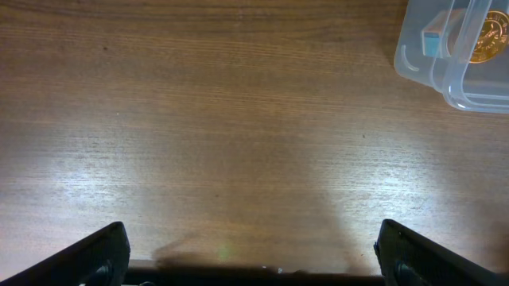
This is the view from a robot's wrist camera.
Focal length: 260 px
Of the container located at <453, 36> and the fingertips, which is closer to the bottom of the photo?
the fingertips
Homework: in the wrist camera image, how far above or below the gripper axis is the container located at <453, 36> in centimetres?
6cm up
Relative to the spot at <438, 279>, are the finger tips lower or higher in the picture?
higher
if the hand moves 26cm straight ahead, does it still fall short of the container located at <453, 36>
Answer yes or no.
no
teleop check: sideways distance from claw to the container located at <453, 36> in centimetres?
13cm to the right
